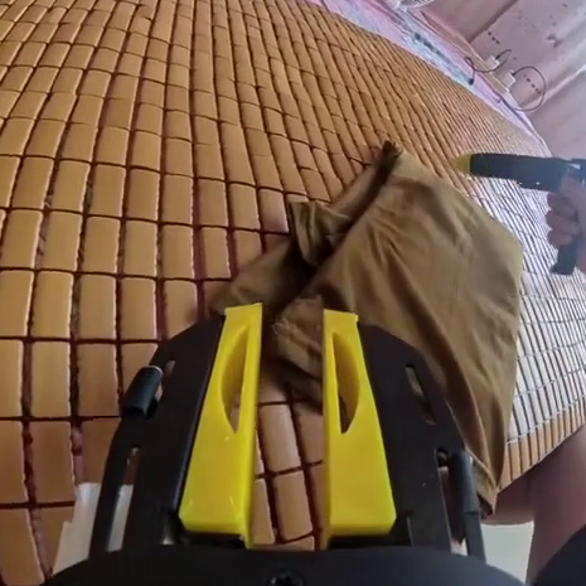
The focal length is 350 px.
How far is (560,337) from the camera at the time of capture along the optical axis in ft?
1.516

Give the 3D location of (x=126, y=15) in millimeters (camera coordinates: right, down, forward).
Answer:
(-197, -328, 317)

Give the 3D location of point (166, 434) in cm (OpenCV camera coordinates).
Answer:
(-2.9, 3.2, 7.4)

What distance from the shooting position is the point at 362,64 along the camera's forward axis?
53.9 cm

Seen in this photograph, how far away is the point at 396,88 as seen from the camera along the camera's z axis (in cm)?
55.8

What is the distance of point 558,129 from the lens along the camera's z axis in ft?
4.909

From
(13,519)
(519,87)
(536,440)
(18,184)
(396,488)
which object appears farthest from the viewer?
(519,87)

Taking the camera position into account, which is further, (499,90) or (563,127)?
(563,127)

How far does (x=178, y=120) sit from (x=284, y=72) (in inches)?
7.95

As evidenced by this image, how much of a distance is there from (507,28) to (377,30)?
169.9 cm

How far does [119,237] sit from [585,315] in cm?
80.0

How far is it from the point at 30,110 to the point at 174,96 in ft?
0.429

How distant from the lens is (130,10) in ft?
1.063

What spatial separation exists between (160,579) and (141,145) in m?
0.276

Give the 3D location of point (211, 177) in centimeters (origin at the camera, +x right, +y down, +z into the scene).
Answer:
(-6.4, -9.1, 26.6)

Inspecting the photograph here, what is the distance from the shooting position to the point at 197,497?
0.063 metres

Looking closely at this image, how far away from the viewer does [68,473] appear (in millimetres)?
141

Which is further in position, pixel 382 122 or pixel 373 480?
pixel 382 122

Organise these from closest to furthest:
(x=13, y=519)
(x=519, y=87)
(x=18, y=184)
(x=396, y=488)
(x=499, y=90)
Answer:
(x=396, y=488)
(x=13, y=519)
(x=18, y=184)
(x=499, y=90)
(x=519, y=87)

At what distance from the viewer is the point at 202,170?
0.869ft

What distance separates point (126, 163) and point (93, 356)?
14.3 centimetres

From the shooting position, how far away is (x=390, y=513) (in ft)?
0.195

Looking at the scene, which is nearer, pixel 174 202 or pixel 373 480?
pixel 373 480
